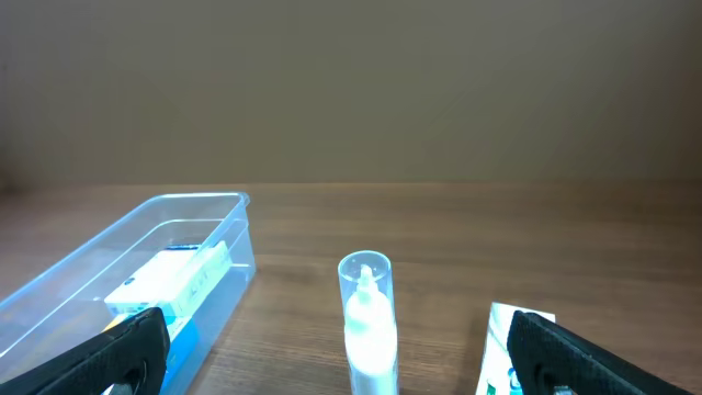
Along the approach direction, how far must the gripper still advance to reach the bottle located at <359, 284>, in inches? 3.3 in.
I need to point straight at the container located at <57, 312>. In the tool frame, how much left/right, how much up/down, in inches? 9.9 in left, 5.8 in down.
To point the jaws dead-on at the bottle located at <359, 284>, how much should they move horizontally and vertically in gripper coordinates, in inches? 0.2 in right, 2.1 in down.
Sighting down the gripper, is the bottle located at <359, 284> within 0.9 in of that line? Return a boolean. False
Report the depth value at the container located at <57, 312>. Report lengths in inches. 12.0 in.
